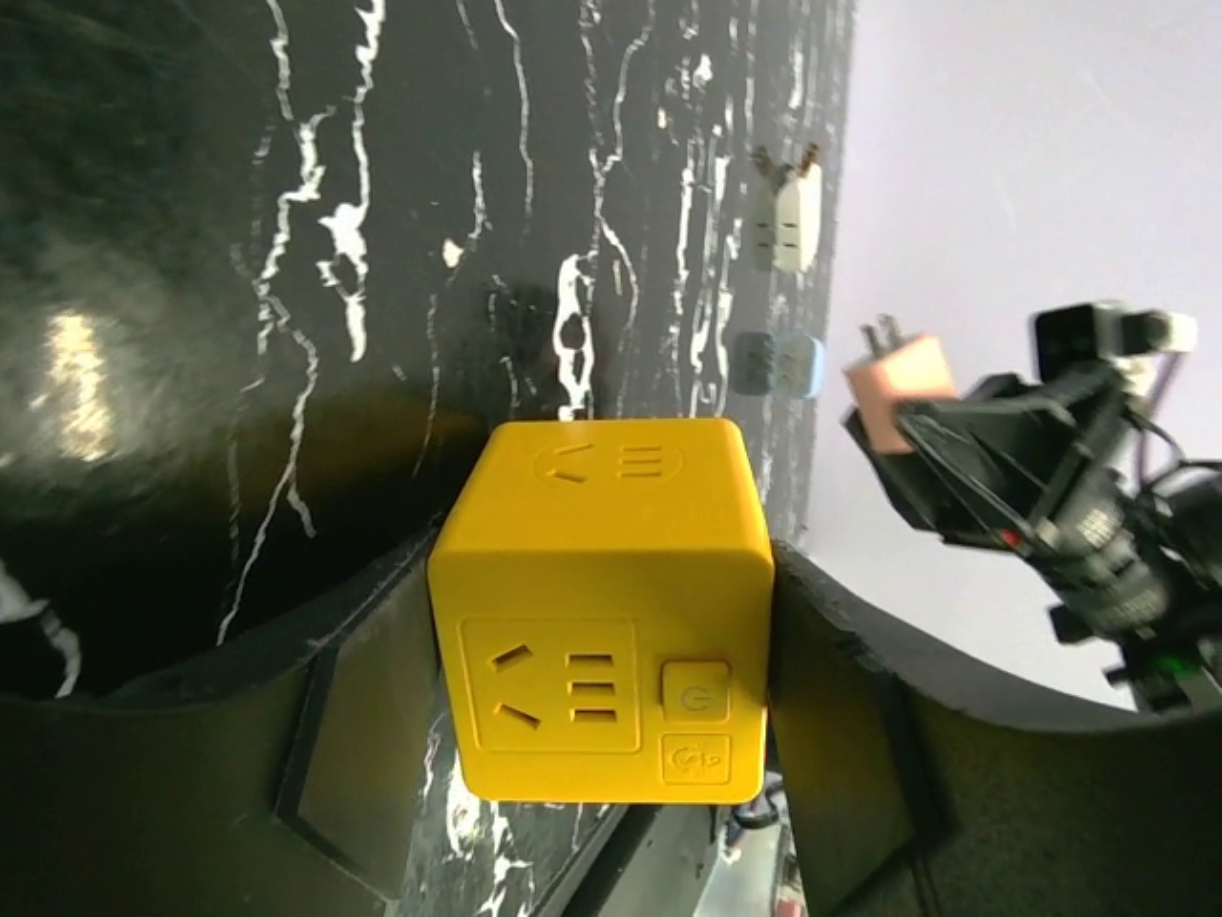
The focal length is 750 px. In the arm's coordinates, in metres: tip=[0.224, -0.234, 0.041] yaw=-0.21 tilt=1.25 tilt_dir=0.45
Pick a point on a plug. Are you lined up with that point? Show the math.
Plug: at (902, 367)
Going straight down, the gripper lands at: (442, 535)
Gap right in the image ≈ 0.228 m
Gap up in the image ≈ 0.018 m
Image right, in the arm's axes = (cos(yaw), sin(yaw)) = (cos(-0.21), sin(-0.21)) = (0.978, -0.208)
Image up, in the arm's axes = (-sin(yaw), cos(yaw)) = (0.208, 0.978)
Move = gap right * image right + gap up * image up = 0.228 * (0.978, -0.208) + 0.018 * (0.208, 0.978) = (0.227, -0.030) m
New position = tip + move = (0.224, -0.234) + (0.227, -0.030) = (0.451, -0.264) m
Length of the move = sqrt(0.227^2 + (-0.030)^2) = 0.229 m
Lined up (within 0.02 m)? 0.229 >= 0.02, so no
